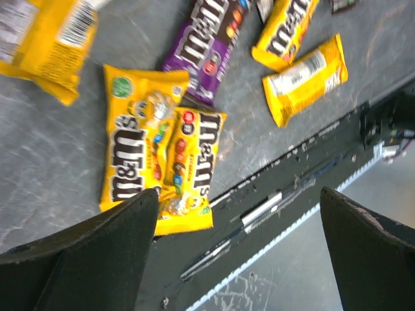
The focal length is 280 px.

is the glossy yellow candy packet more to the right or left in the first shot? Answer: right
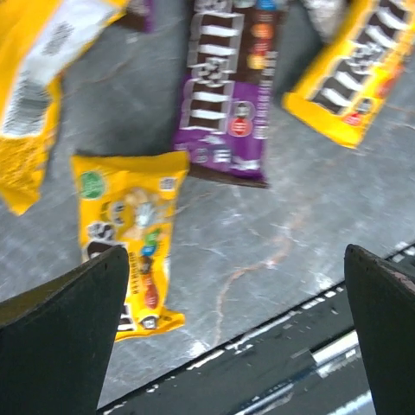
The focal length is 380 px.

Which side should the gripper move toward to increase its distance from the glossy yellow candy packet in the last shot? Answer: right
